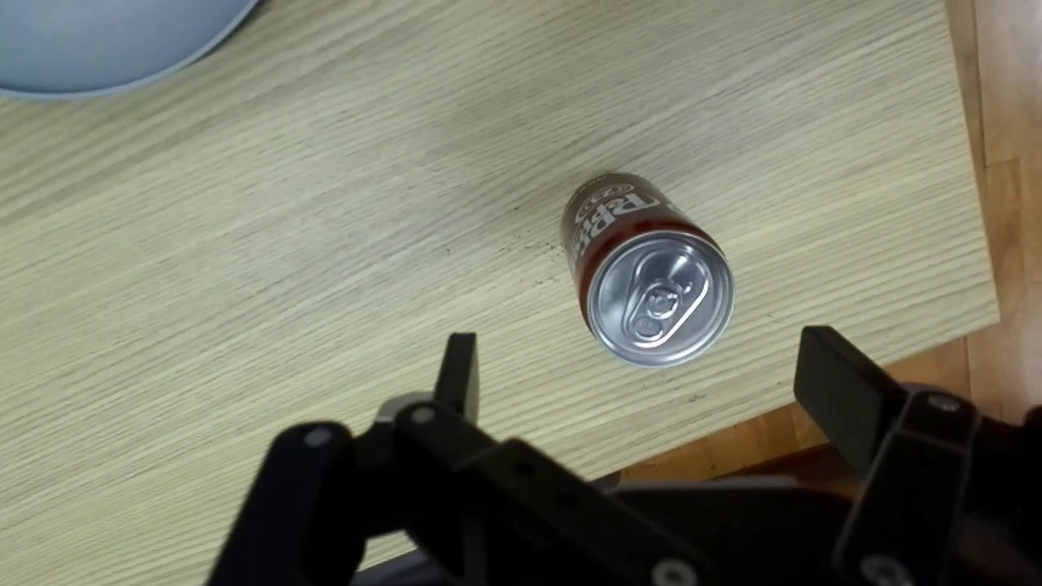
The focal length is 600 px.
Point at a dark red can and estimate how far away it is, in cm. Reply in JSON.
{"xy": [630, 237], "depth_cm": 20.6}
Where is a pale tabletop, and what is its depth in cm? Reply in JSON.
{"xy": [326, 245], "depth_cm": 32.0}
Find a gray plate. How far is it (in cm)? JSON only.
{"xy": [105, 41], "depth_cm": 27.6}
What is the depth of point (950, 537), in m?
0.078
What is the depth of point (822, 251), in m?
0.323
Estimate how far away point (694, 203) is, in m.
0.313
